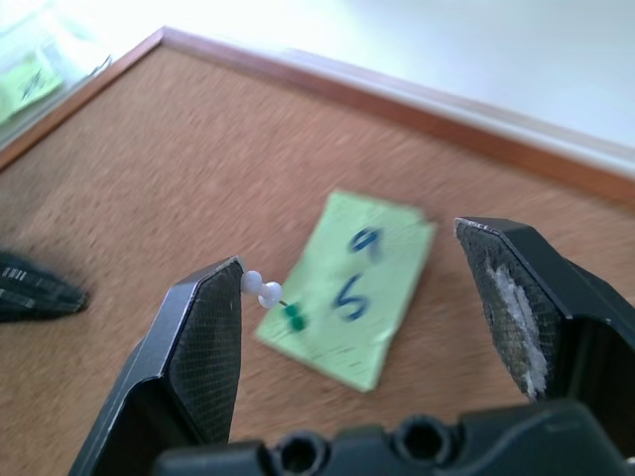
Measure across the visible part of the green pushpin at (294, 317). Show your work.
Physical size ≈ 1.2 cm
Edge pixels: (289, 304), (300, 331)
Size in pixels = √((300 − 289)² + (331 − 304)²) = 29 px
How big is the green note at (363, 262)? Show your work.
Physical size ≈ 8.4 cm
Edge pixels: (312, 366), (393, 204)
Size in pixels = √((393 − 312)² + (366 − 204)²) = 181 px
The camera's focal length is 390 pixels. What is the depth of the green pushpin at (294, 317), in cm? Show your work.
Distance = focal length × physical size / size in pixels = 390 × 1.2 / 29 = 16.1 cm
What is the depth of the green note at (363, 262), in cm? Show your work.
Distance = focal length × physical size / size in pixels = 390 × 8.4 / 181 = 18.1 cm
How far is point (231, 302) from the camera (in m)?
0.095
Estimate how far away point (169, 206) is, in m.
0.210
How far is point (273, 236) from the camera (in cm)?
19.2
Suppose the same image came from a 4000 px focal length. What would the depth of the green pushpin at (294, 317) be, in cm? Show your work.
Distance = focal length × physical size / size in pixels = 4000 × 1.2 / 29 = 165.5 cm
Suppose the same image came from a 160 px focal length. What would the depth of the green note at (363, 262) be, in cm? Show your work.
Distance = focal length × physical size / size in pixels = 160 × 8.4 / 181 = 7.4 cm
